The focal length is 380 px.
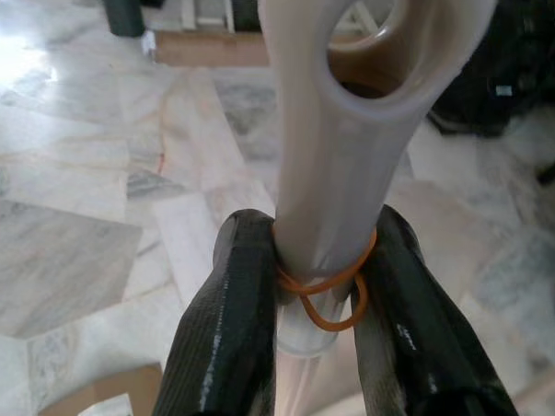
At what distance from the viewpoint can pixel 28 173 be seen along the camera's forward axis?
95.0 centimetres

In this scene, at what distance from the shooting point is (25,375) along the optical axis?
71.2cm

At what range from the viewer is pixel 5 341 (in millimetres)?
742

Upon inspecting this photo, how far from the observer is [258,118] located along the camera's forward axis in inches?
45.87

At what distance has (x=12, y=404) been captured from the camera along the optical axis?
684mm

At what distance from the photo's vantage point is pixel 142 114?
111.0 cm

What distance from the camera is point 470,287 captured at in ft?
3.076

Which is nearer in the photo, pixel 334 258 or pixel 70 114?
pixel 334 258

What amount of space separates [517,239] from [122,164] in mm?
1124

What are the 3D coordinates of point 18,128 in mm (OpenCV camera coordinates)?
(-705, -217, 1023)

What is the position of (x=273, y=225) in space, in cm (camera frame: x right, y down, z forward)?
(-0.1, 0.4, 7.8)

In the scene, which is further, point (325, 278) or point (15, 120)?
point (15, 120)

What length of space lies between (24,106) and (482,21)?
4.215ft

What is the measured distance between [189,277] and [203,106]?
0.565 meters

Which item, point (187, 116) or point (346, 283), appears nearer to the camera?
point (346, 283)

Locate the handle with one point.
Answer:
[328, 127]

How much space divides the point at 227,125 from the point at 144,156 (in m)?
0.260

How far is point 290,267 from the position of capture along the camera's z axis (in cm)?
7.6
